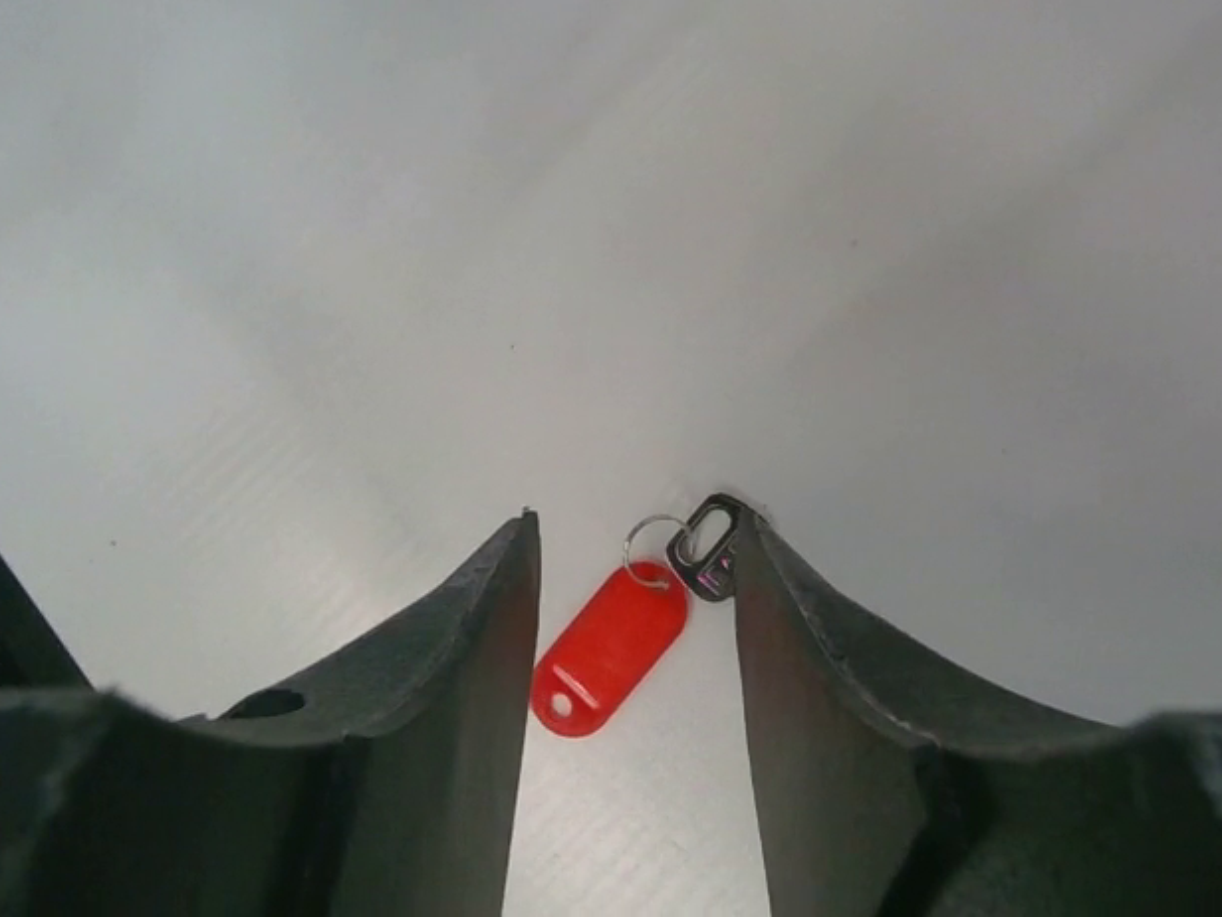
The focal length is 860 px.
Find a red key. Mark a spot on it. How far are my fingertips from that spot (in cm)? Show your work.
Where the fingertips would meet: pixel (634, 538), depth ~ 14.9 cm
Red key: pixel (621, 634), depth ~ 20.7 cm
Ahead = object depth - fingertip depth = 20.7 - 14.9 = 5.8 cm
Right of the fingertips ~ -0.4 cm
Down from the fingertips ~ 3.0 cm
Distance = sqrt(ahead**2 + right**2 + down**2) = sqrt(5.8**2 + (-0.4)**2 + 3.0**2) = 6.5 cm
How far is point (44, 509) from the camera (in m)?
0.246
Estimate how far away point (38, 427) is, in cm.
24.9
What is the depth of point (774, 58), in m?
0.219
